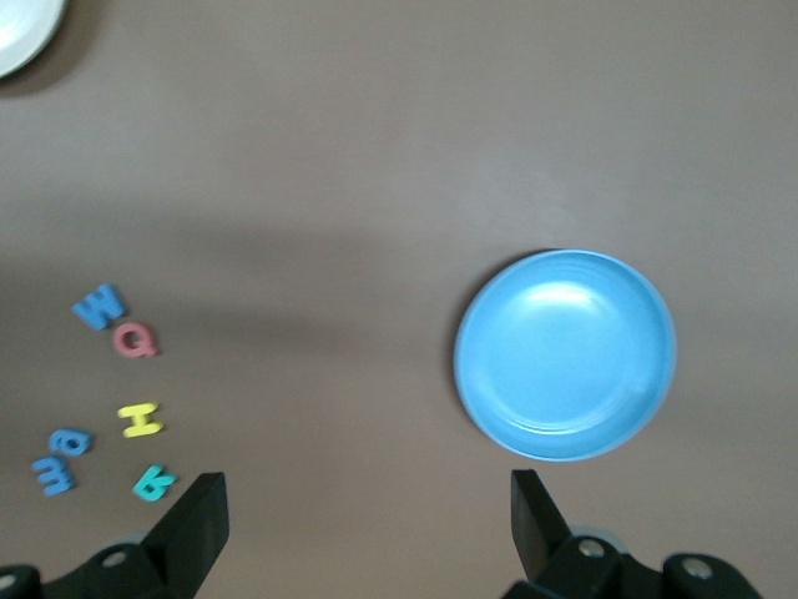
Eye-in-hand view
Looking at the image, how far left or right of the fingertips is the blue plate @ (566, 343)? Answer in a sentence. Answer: It comes to 16.8 cm right.
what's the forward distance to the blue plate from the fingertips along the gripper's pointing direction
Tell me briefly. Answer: Roughly 28.7 cm ahead of the tips.
